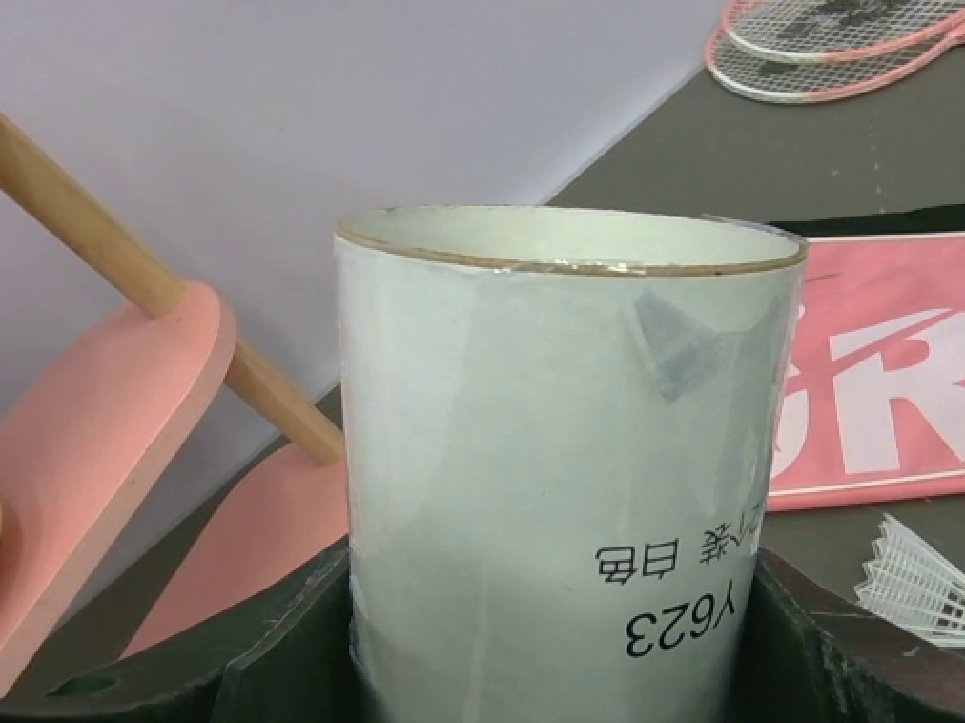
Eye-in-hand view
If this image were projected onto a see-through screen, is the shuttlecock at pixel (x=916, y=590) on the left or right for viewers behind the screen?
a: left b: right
a
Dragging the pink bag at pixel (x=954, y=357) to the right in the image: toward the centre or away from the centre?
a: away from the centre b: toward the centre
a
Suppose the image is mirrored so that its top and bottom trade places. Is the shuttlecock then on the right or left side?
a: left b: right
b
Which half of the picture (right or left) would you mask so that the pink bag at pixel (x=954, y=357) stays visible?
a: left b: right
a
